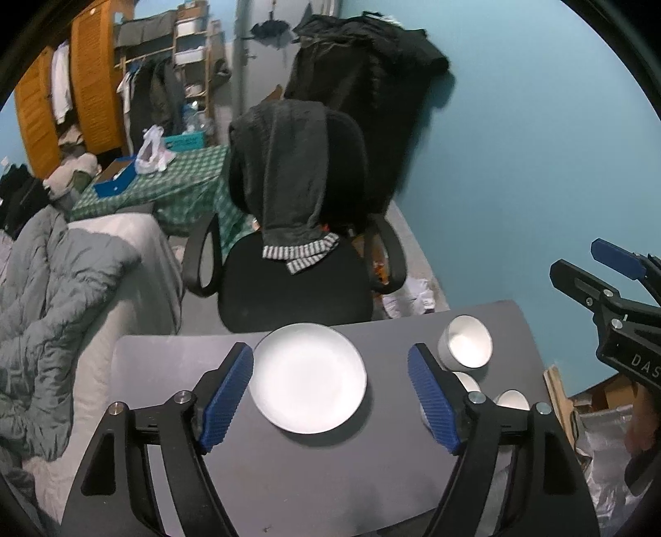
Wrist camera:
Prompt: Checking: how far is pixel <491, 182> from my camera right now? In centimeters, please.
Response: 60.1 cm

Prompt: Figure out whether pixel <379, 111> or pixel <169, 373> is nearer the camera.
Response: pixel <169, 373>

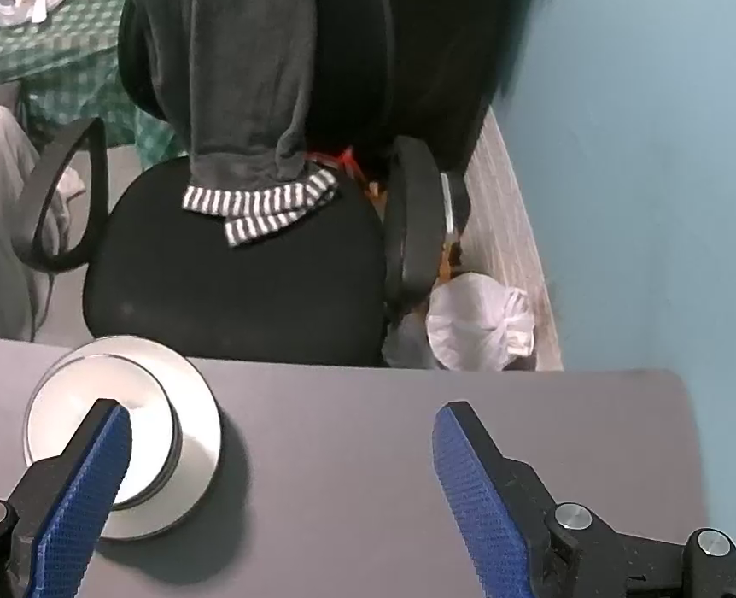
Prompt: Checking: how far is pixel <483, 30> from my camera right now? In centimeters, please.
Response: 96.5 cm

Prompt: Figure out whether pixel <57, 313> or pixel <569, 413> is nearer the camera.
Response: pixel <569, 413>

